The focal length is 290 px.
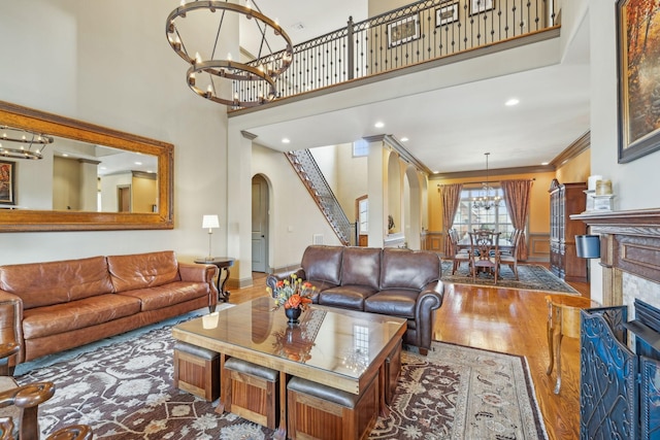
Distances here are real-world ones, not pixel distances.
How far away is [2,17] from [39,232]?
2285mm

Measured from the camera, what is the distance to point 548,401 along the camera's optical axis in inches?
81.4

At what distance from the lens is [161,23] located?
453 cm

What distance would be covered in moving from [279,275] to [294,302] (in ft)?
5.02

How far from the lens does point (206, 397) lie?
205 centimetres

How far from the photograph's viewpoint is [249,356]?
71.9 inches

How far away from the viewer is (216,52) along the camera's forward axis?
5.48 meters

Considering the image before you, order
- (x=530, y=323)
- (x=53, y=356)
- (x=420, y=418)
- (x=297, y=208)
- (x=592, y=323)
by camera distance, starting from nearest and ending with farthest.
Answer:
(x=592, y=323) < (x=420, y=418) < (x=53, y=356) < (x=530, y=323) < (x=297, y=208)

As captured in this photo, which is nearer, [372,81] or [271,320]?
[271,320]

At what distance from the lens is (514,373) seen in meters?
2.42

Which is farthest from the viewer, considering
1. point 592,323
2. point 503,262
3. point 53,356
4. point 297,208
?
point 297,208

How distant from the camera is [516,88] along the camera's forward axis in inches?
149

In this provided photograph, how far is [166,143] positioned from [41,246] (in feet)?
6.75

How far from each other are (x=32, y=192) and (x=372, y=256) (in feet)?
13.0

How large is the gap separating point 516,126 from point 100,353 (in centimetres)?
686

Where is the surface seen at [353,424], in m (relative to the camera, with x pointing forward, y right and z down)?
(1.51, 0.12, 1.06)

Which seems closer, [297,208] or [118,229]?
[118,229]

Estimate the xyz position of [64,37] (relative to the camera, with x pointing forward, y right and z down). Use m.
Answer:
(3.49, -3.19, -2.19)

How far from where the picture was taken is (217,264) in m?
4.58

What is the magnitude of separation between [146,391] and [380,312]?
2.09 m

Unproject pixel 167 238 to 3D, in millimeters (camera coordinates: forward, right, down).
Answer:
(4555, -2541, 290)

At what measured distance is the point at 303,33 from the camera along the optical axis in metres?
7.18

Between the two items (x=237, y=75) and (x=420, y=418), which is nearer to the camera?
(x=420, y=418)
